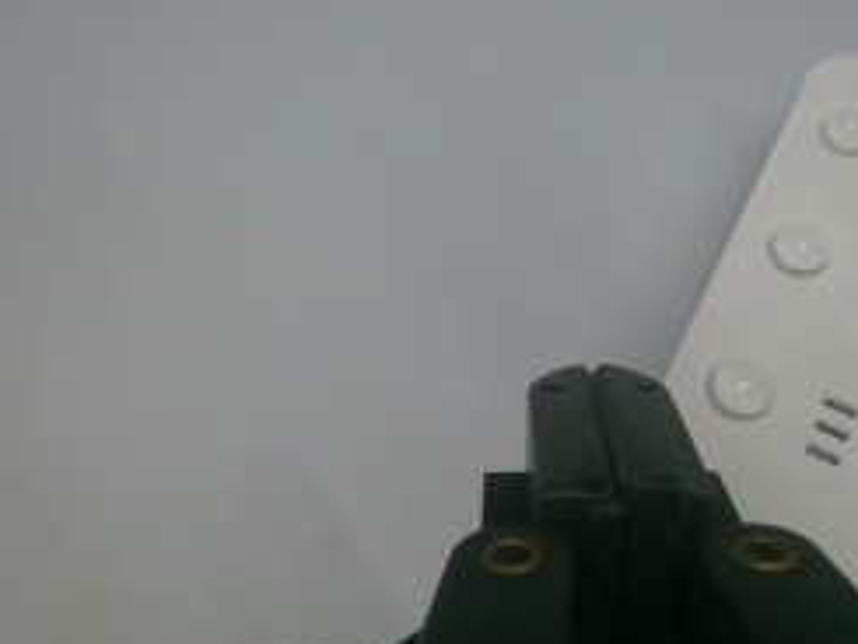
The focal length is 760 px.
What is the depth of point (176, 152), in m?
0.232
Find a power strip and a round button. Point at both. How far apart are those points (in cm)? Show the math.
Power strip: at (828, 369), depth ≈ 17.3 cm
Round button: at (740, 386), depth ≈ 16.9 cm
Difference in the image plane ≈ 2.2 cm
Depth difference = 17.3 − 16.9 = 0.4 cm
Total distance = √(difference in the image plane² + depth difference²) = √(2.2² + 0.4²) = 2.2 cm
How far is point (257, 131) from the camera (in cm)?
23.6
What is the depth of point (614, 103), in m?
0.245
